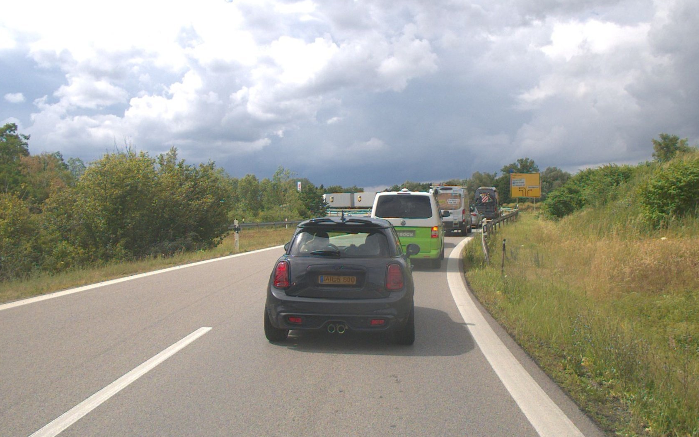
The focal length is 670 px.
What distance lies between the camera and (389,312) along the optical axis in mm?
7170

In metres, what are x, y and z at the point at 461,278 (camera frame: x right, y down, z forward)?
(2.52, 1.28, 15.05)

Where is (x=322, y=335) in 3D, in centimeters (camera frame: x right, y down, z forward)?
(-34, 135, 817)

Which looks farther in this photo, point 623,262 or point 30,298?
point 623,262

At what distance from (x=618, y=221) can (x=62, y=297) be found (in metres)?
22.1

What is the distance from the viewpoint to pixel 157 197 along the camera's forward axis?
30.4 m

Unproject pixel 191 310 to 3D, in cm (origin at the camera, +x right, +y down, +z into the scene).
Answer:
(-237, 132, 1007)

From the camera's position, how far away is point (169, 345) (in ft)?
24.7

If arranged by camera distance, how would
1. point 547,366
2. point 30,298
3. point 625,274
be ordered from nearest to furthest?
1. point 547,366
2. point 30,298
3. point 625,274

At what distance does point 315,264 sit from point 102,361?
2.37 metres

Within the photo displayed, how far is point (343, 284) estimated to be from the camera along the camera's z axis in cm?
738

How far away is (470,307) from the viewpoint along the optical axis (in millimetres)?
10707

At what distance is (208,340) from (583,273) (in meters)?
10.7

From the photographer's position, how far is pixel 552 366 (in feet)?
22.2

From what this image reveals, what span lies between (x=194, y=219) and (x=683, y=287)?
23.2m

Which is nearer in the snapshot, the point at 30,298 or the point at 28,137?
the point at 30,298

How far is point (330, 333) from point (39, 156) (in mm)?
73898

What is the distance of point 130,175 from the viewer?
27767mm

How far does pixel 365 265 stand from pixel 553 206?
6608 centimetres

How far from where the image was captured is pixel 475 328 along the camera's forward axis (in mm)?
8725

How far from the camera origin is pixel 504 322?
930 cm

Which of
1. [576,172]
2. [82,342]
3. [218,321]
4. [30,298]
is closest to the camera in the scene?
[82,342]

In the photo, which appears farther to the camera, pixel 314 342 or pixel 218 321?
pixel 218 321
